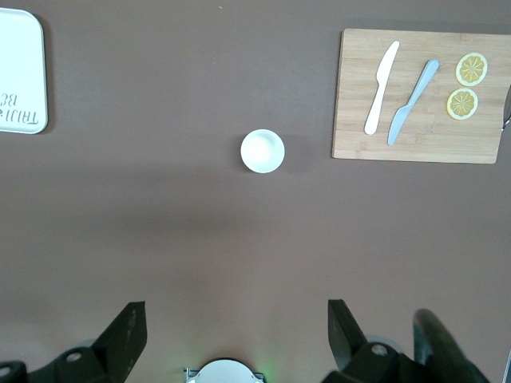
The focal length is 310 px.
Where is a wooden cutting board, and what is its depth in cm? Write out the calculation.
Pixel: (432, 137)
Endpoints: (420, 160), (425, 32)
Size in pixels = √((425 - 420)² + (160 - 32)²) = 128 px
True size ≈ 23.9 cm
Distance = focal length × true size / size in pixels = 310 × 23.9 / 128 = 57.9 cm
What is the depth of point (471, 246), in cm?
66.5
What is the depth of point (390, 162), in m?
0.62
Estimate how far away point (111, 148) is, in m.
0.62
